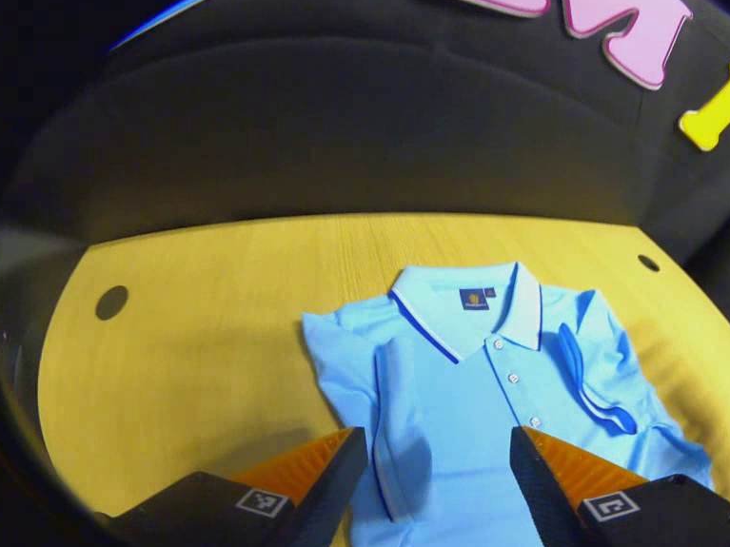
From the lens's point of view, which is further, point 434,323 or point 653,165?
point 653,165

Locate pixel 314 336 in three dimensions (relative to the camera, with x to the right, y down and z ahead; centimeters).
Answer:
(-4.1, 5.4, 23.7)

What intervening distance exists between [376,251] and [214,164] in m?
0.217

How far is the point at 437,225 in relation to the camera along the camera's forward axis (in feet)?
1.299

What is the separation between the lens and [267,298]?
291 millimetres

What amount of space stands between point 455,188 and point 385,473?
34.8cm

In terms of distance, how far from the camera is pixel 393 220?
398mm

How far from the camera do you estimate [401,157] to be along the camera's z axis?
306 mm

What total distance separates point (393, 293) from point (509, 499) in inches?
8.89

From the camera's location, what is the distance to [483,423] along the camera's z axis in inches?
7.37

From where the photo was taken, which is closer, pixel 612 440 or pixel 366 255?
pixel 612 440

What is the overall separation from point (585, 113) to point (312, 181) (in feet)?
1.057

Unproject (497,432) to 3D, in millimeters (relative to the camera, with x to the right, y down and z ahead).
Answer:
(89, 132, 180)

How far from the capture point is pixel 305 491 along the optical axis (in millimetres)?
76

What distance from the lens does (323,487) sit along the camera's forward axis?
81 mm

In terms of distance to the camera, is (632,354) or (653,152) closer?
(632,354)

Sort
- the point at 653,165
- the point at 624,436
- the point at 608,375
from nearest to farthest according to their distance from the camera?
the point at 624,436 < the point at 608,375 < the point at 653,165

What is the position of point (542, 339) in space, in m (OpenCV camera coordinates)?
(0.165, 0.070, 0.249)

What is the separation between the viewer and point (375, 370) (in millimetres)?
224

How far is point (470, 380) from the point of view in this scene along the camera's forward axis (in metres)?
0.218

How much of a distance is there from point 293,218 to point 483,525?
15.88 inches

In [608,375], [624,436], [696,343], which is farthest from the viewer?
[696,343]

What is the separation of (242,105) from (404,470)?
0.340m
